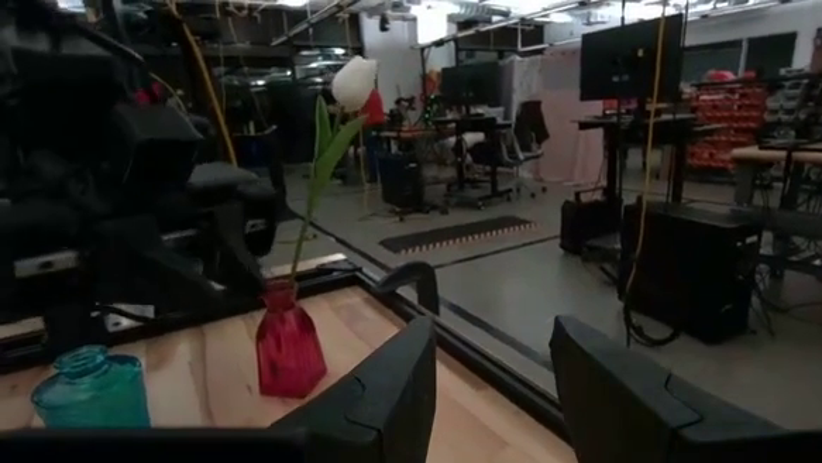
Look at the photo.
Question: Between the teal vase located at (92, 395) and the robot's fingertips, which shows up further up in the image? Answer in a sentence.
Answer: In the image, the robot's fingertips appear further up.

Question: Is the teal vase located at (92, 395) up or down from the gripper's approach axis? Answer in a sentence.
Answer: In gripper coordinates, the vertical direction toward the teal vase located at (92, 395) is down.

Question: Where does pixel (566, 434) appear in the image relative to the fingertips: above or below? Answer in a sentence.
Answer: In the image, pixel (566, 434) is below the fingertips.

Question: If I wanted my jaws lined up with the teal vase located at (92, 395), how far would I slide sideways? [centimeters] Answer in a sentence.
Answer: Measured left/right from the fingertips, the teal vase located at (92, 395) sits 28.9 cm left.

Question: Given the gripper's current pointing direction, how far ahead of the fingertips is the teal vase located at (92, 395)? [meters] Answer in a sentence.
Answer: The axial distance from the jaws to the teal vase located at (92, 395) is 0.190 m.

